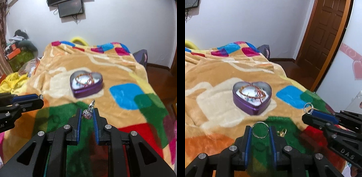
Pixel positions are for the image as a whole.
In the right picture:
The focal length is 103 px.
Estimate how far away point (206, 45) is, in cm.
104.8
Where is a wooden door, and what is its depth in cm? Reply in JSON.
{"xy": [324, 37], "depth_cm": 125.4}
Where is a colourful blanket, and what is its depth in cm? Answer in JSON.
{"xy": [194, 95], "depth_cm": 23.5}
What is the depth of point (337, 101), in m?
0.956
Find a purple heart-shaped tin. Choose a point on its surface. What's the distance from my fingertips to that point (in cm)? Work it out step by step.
Where the fingertips would meet: at (260, 130), depth ≈ 13.1 cm
Purple heart-shaped tin: at (244, 104), depth ≈ 22.6 cm
Forward = object depth - fingertip depth = 22.6 - 13.1 = 9.5 cm
Right of the fingertips ≈ -3.7 cm
Down from the fingertips ≈ -3.3 cm
Straight-line distance = sqrt(forward^2 + right^2 + down^2) = sqrt(9.5^2 + (-3.7)^2 + (-3.3)^2) = 10.7 cm
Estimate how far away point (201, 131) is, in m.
0.161
